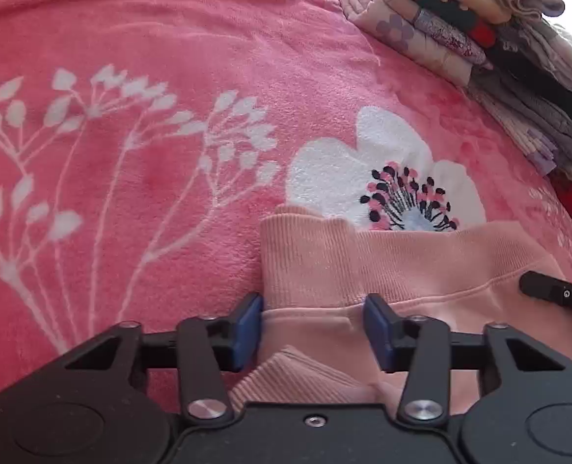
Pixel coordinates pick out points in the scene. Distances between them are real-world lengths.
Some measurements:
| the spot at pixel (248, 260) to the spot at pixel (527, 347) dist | 12.0 centimetres |
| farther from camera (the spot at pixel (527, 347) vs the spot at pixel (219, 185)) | The spot at pixel (219, 185) |
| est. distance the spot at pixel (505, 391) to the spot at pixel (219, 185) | 15.2 centimetres |
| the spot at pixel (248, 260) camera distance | 16.5 centimetres |
